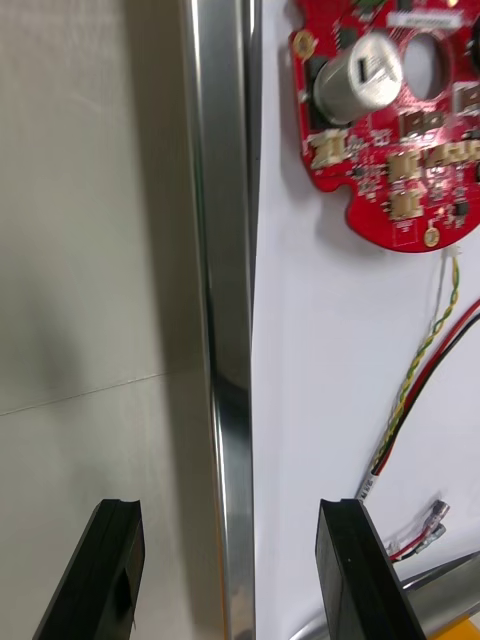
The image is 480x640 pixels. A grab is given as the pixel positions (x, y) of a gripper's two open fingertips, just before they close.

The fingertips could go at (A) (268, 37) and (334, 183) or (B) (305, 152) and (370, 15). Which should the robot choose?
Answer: B

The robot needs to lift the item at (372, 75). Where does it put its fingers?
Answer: [[312, 13], [371, 158]]

